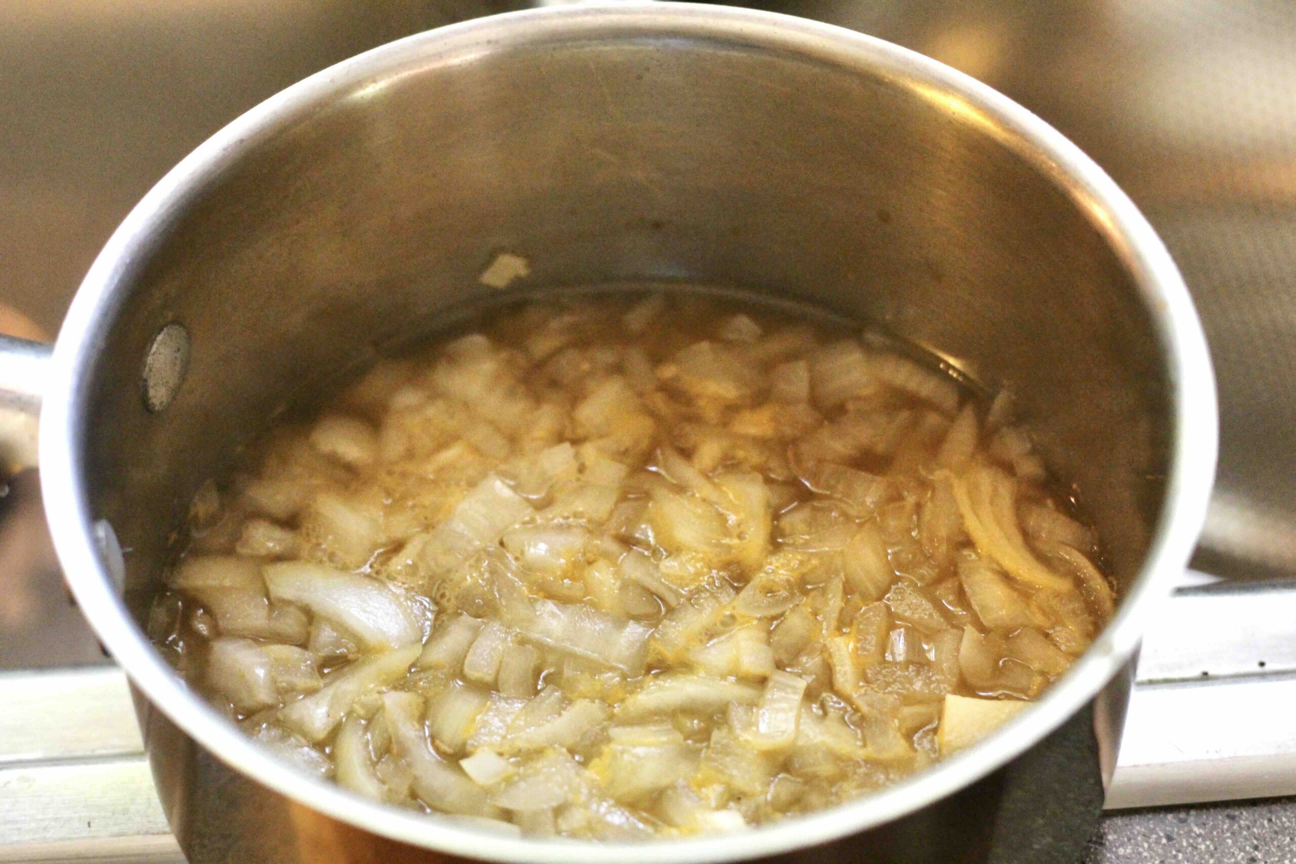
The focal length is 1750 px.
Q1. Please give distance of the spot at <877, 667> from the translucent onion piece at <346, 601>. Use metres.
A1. roughly 0.090 metres

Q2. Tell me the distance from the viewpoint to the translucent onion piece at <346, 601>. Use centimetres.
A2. Estimated at 29.7 centimetres.

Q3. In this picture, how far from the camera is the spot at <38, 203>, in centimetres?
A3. It's 39.1 centimetres away.

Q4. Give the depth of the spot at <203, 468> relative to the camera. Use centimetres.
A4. About 32.0 centimetres from the camera.

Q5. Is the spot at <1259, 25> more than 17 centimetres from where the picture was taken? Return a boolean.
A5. true

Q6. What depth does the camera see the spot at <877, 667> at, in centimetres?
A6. 28.7 centimetres, roughly.

